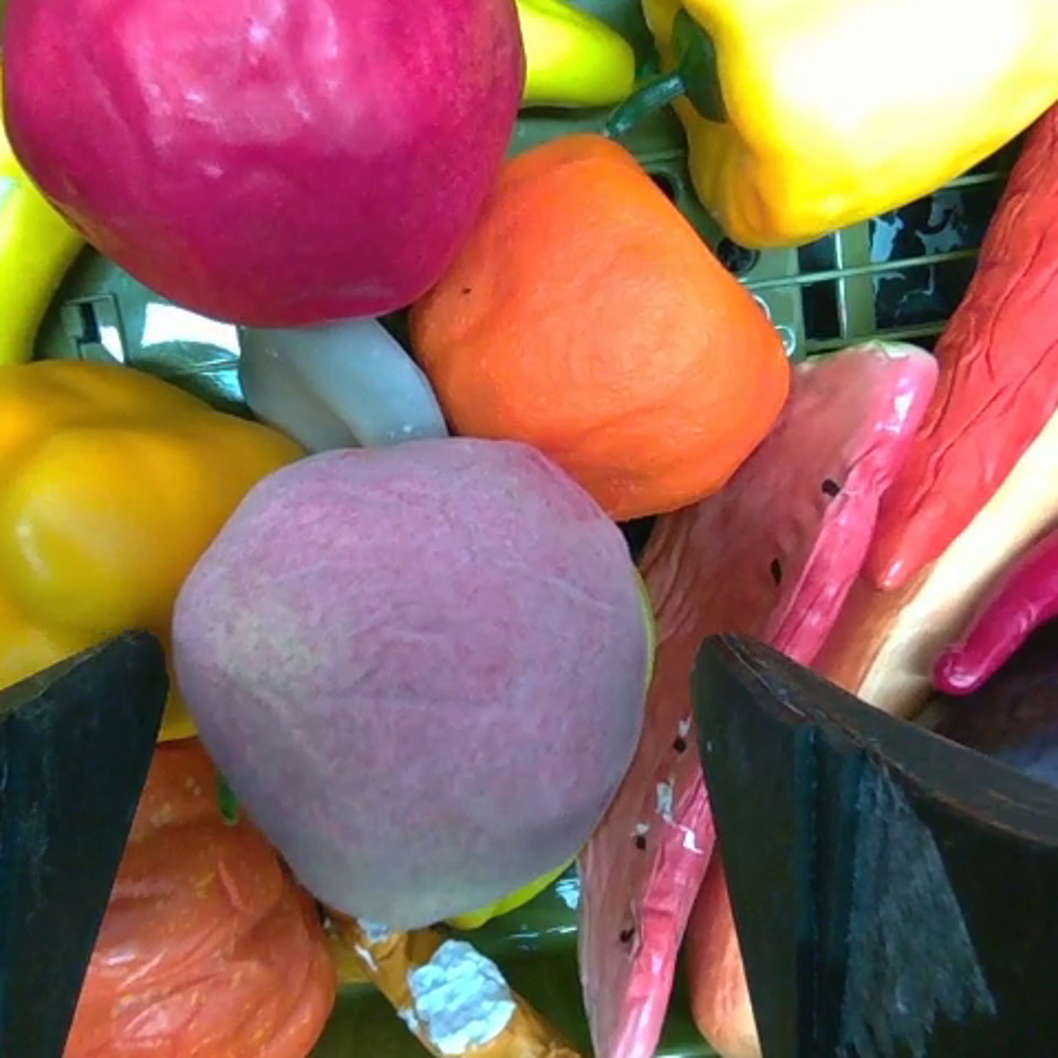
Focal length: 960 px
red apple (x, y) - (x=258, y=144)
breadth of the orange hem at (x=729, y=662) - not in frame
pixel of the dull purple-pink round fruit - (x=413, y=673)
